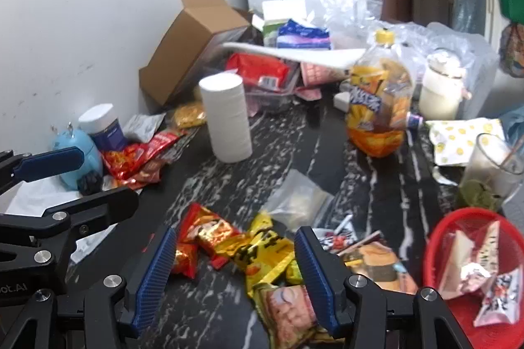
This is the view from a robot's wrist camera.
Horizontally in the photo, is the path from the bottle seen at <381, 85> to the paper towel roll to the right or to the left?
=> left
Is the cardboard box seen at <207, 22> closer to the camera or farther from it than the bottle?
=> farther
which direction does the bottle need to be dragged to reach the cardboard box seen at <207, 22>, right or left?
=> left
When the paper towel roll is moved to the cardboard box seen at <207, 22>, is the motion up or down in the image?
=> up
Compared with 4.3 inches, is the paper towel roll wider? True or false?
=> False
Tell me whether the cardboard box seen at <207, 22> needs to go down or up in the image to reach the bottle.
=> down
